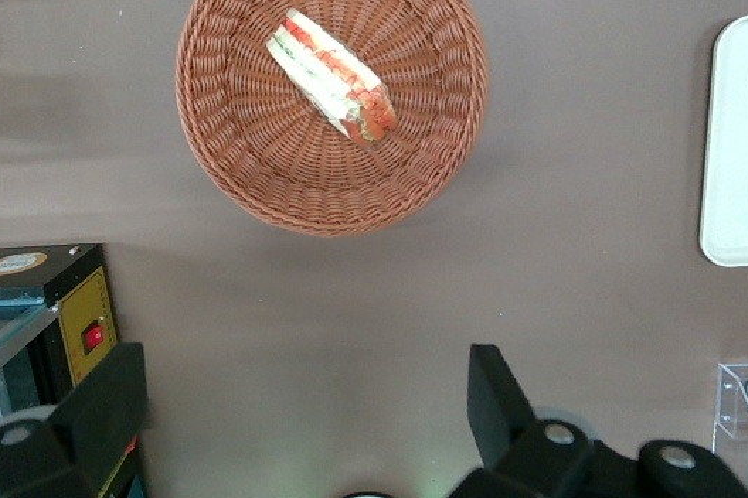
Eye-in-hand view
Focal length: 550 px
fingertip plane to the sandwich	319 mm.
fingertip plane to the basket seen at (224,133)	407 mm.
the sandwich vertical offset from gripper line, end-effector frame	Up 86 mm.
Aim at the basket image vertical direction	Up.
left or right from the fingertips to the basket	Left.
